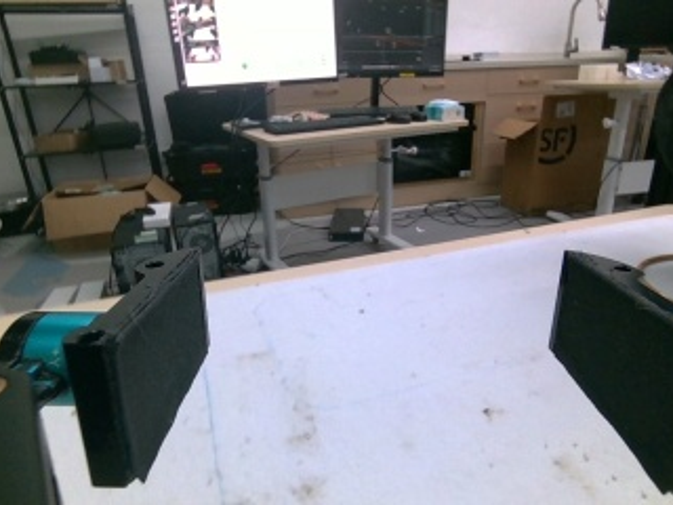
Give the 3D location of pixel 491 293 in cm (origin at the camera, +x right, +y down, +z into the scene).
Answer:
(15.0, 4.0, 44.4)

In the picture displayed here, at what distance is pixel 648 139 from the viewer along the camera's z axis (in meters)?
2.574

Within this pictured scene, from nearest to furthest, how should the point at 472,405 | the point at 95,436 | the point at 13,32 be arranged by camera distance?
the point at 95,436
the point at 472,405
the point at 13,32

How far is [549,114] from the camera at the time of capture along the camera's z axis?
7.740 feet

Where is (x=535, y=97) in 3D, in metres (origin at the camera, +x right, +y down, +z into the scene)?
(1.217, -0.947, 2.790)

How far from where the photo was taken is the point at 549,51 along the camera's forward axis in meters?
3.213

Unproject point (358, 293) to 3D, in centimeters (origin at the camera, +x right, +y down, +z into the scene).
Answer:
(2.2, 4.1, 45.4)

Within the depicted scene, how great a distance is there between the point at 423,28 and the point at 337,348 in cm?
180.7

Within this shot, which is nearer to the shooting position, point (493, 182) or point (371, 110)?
point (371, 110)

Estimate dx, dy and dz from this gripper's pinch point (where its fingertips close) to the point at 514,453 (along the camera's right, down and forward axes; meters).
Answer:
(0.092, 0.107, 0.146)

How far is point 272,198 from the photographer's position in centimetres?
188.9

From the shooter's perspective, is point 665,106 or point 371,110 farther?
point 371,110

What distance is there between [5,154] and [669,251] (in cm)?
322.6

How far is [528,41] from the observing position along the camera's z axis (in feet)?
10.330

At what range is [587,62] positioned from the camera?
2.728 meters

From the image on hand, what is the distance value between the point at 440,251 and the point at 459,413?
28.6 cm

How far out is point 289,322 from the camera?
1.334 ft

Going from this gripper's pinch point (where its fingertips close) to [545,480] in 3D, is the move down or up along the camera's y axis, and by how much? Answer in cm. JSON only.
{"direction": "down", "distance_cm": 11.4}

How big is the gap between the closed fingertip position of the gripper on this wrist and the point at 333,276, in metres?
0.378

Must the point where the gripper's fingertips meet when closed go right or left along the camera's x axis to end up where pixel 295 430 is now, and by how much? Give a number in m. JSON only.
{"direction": "left", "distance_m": 0.035}

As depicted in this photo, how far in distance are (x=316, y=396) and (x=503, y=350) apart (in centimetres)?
15.1

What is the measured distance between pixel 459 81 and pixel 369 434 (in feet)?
8.908

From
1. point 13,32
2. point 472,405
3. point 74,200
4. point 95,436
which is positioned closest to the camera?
point 95,436

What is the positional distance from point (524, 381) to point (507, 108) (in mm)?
2799

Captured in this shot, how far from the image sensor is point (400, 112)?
5.877 feet

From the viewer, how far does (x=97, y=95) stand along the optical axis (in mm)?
2753

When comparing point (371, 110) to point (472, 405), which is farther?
point (371, 110)
